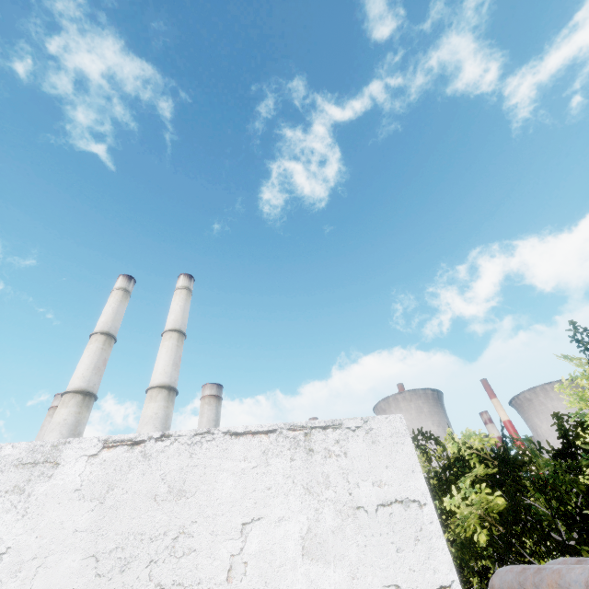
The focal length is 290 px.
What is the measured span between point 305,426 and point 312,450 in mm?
483

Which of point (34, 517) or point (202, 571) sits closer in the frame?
point (202, 571)

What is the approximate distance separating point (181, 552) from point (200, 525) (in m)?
0.42

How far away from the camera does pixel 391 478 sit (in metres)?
5.73

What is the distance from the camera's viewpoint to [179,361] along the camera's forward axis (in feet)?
94.5

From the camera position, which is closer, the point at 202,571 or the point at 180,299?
the point at 202,571

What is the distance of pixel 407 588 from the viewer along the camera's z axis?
4699 mm

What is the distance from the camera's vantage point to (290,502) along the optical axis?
535cm

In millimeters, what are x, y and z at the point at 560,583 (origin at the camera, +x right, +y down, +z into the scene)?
(3470, 3758, 3836)

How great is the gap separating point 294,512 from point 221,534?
1289 mm

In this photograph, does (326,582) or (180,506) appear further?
(180,506)

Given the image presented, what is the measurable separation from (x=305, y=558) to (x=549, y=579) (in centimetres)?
344

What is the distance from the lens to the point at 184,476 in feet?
18.1

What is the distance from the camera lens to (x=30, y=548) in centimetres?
471

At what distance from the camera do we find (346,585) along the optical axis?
4672mm

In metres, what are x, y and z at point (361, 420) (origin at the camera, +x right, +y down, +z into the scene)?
(1.46, 2.75, 6.45)

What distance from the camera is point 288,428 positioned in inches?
245

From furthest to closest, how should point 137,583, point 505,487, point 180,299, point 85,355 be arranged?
point 180,299, point 85,355, point 505,487, point 137,583

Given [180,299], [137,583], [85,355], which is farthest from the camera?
[180,299]

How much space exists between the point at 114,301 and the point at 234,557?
3359 centimetres

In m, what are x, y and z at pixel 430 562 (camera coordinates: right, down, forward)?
(2.27, 4.49, 4.93)

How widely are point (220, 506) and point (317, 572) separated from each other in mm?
1893

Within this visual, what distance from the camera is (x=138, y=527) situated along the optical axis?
497 cm
